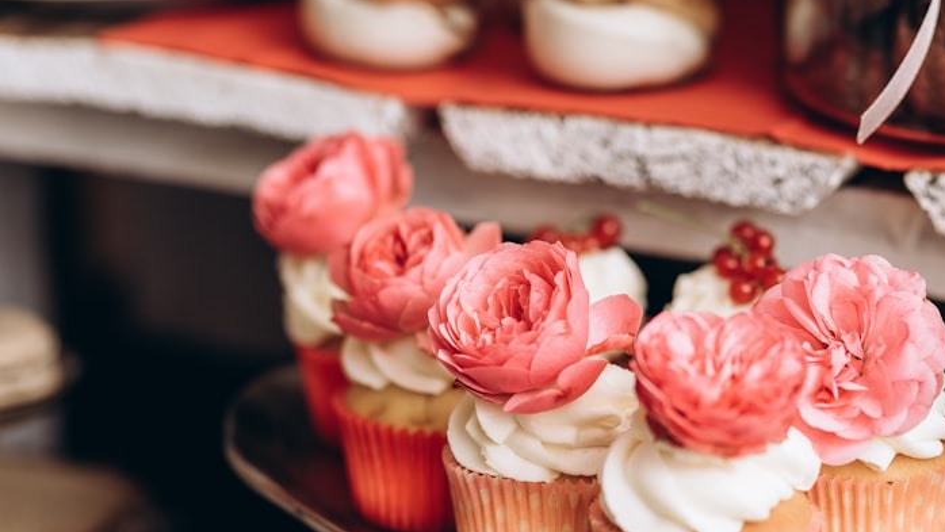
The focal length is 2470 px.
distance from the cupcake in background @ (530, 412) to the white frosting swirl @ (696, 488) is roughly 0.065 meters
